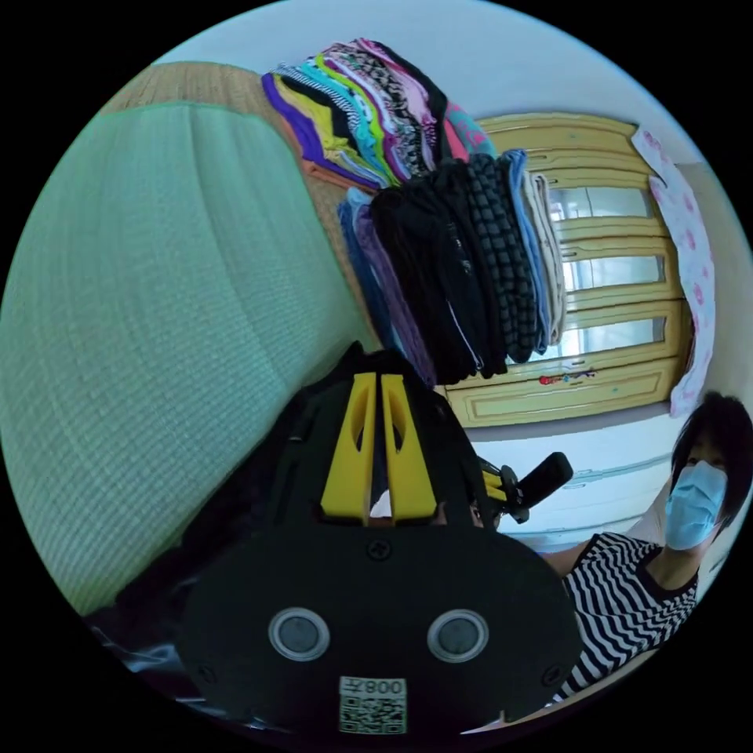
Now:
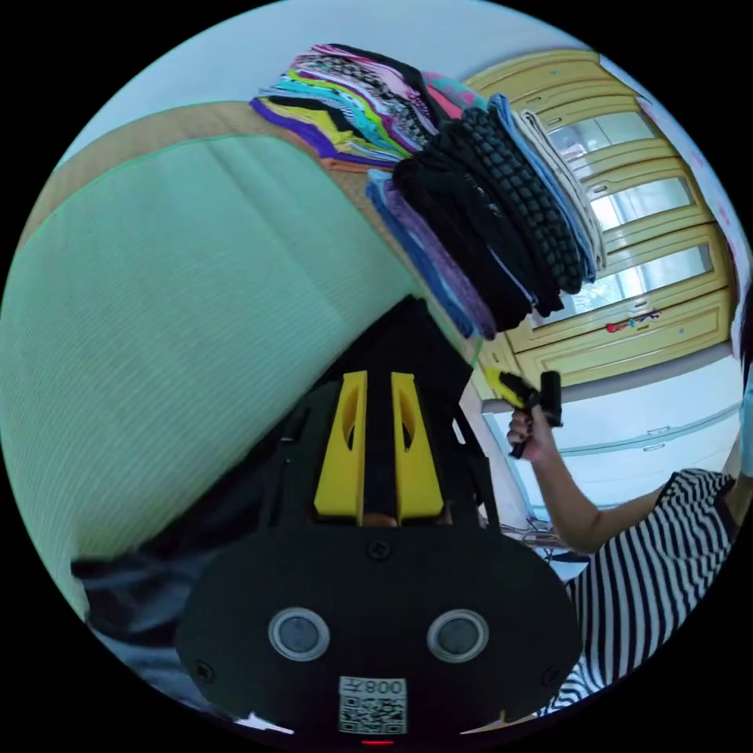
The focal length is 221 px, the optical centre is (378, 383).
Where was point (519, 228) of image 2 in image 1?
[485, 291]
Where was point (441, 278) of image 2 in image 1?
[392, 323]
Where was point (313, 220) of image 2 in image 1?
[269, 232]
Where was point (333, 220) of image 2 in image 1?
[292, 237]
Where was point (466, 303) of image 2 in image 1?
[410, 351]
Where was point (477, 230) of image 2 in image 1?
[441, 283]
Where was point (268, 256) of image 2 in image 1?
[205, 272]
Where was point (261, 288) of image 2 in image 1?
[188, 316]
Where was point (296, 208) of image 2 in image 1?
[254, 214]
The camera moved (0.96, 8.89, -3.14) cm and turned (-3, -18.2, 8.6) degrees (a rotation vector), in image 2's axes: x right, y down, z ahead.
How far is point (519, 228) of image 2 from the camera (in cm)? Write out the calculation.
Match in image 1: (485, 291)
Lens distortion: too large to triangulate
Depth: about 40.6 cm
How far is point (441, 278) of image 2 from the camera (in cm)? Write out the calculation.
Match in image 1: (392, 323)
Lens distortion: too large to triangulate
Depth: about 60.9 cm
